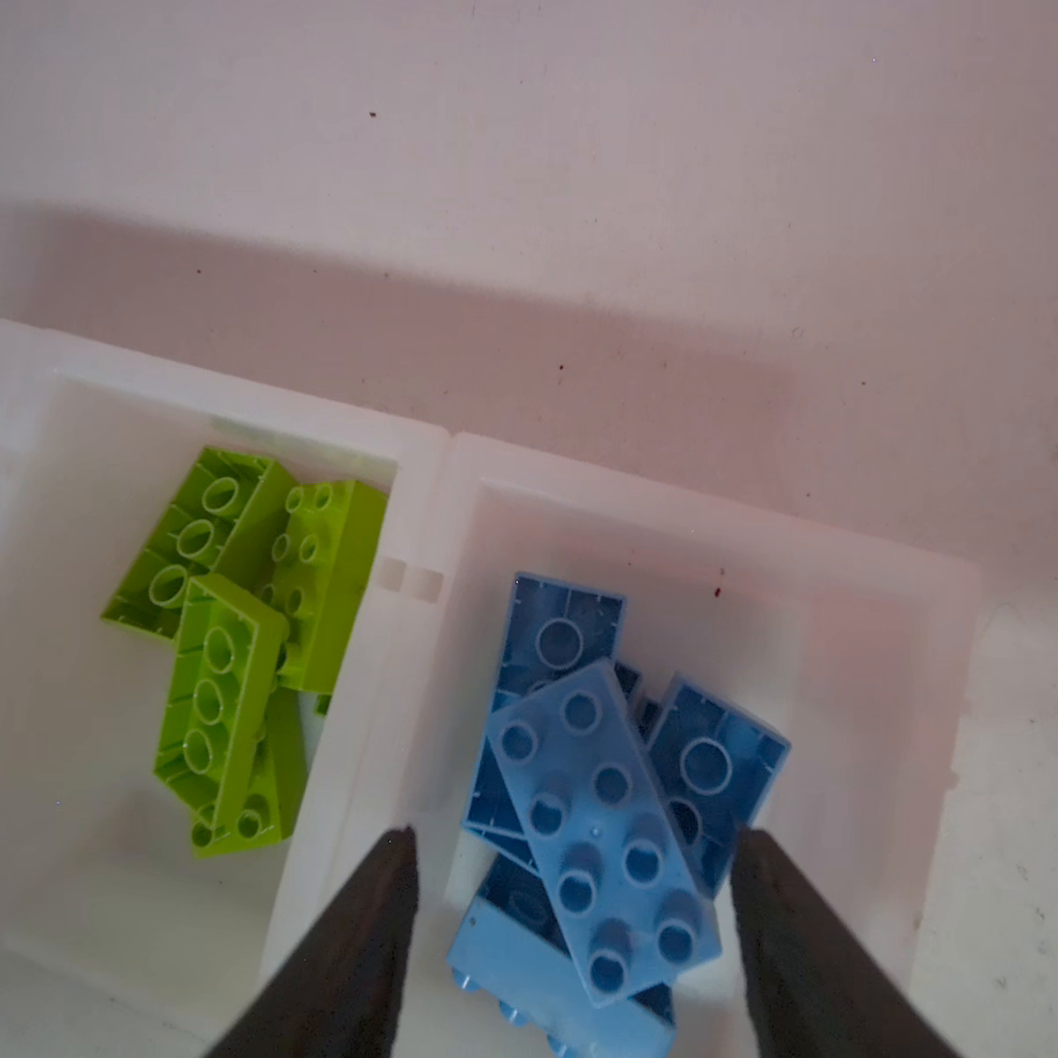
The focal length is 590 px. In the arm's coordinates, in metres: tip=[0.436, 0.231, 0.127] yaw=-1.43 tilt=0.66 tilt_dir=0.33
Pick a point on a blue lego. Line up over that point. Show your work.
Blue lego: pixel (637, 920)
Where the gripper would land: (586, 798)
Offset right in the picture ≈ 0.011 m
Offset up in the picture ≈ -0.024 m
Picture right, in the arm's axes = (cos(yaw), sin(yaw)) = (cos(-1.43), sin(-1.43)) = (0.140, -0.990)
Picture up, in the arm's axes = (-sin(yaw), cos(yaw)) = (0.990, 0.140)
Move = offset right × picture right + offset up × picture up = 0.011 × (0.140, -0.990) + (-0.024) × (0.990, 0.140) = (-0.022, -0.014) m
Goal = tip + move = (0.436, 0.231) + (-0.022, -0.014) = (0.414, 0.217) m
Length of the move = √((-0.022)² + (-0.014)²) = 0.026 m
Lined up before the move (within 0.02 m)? 0.026 ≥ 0.02, so no
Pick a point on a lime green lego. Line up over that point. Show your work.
Lime green lego: pixel (226, 516)
Where the gripper would land: (586, 798)
Offset right in the picture ≈ -0.126 m
Offset up in the picture ≈ 0.072 m
Picture right, in the arm's axes = (cos(yaw), sin(yaw)) = (cos(-1.43), sin(-1.43)) = (0.140, -0.990)
Picture up, in the arm's axes = (-sin(yaw), cos(yaw)) = (0.990, 0.140)
Move = offset right × picture right + offset up × picture up = -0.126 × (0.140, -0.990) + 0.072 × (0.990, 0.140) = (0.054, 0.135) m
Goal = tip + move = (0.436, 0.231) + (0.054, 0.135) = (0.490, 0.366) m
Length of the move = √(0.054² + 0.135²) = 0.145 m
Lined up before the move (within 0.02 m)? 0.145 ≥ 0.02, so no
